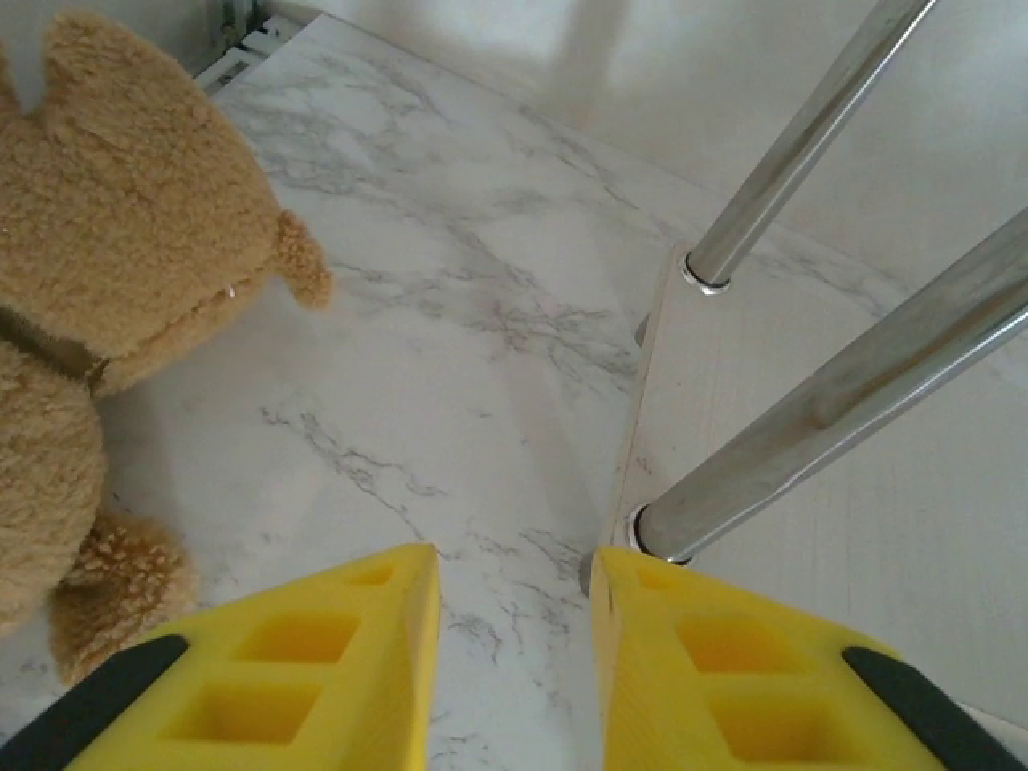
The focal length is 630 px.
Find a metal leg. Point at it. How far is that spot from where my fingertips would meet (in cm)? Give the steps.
Where the fingertips would meet: pixel (518, 578), depth ≈ 9.5 cm
Metal leg: pixel (972, 309), depth ≈ 12.2 cm
Forward = object depth − fingertip depth = 12.2 − 9.5 = 2.7 cm
Right of the fingertips ≈ 8.9 cm
Down from the fingertips ≈ -4.4 cm
Distance = √(forward² + right² + down²) = √(2.7² + 8.9² + (-4.4)²) = 10.3 cm
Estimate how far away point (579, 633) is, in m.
0.289
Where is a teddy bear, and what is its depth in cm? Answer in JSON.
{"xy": [145, 225], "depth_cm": 23.0}
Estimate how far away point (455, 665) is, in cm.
26.8
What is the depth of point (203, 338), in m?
0.278
